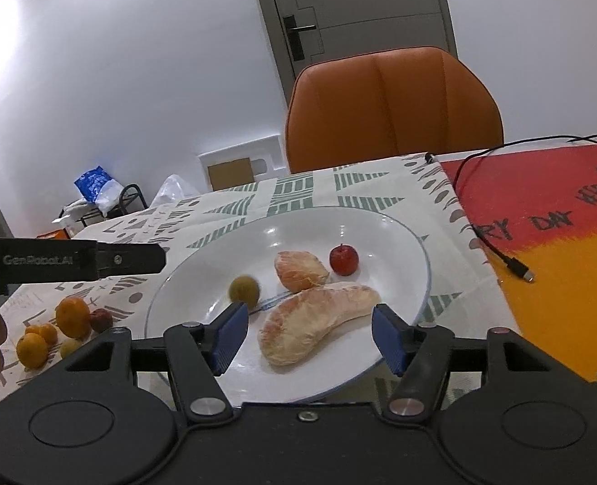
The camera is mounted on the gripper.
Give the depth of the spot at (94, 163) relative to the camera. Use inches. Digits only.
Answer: 72.3
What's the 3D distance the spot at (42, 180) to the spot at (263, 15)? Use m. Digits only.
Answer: 1.919
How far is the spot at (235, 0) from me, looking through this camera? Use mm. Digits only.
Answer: 1317
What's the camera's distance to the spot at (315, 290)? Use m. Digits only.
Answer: 0.235
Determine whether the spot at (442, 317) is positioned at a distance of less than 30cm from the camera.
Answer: yes
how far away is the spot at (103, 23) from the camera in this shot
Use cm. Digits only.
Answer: 137.4
